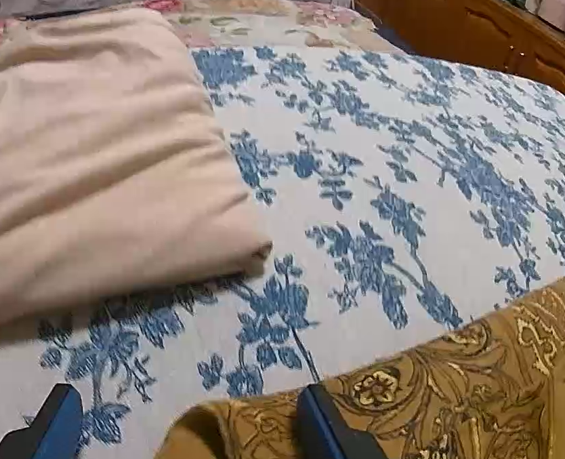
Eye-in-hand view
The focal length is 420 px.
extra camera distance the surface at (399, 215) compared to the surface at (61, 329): 7.3 centimetres.
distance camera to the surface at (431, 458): 10.6 centimetres.
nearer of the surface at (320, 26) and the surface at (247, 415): The surface at (247, 415).
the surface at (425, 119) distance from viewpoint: 28.2 centimetres.
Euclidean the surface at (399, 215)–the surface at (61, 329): 15.9 centimetres.
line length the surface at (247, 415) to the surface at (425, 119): 24.5 centimetres.
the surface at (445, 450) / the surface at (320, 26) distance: 126.6 centimetres.
